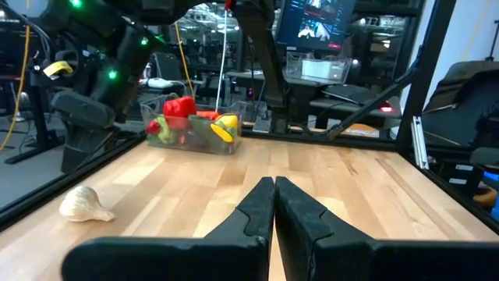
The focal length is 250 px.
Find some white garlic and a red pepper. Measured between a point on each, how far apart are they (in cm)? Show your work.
White garlic: at (80, 208), depth ≈ 33.8 cm
Red pepper: at (179, 108), depth ≈ 61.5 cm
Gap across the image ≈ 18.2 cm
Depth gap = 61.5 − 33.8 = 27.7 cm
Total distance = √(gap across the image² + depth gap²) = √(18.2² + 27.7²) = 33.1 cm
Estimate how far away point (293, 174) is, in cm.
54.6
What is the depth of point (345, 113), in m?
1.01
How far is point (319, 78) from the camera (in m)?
1.17
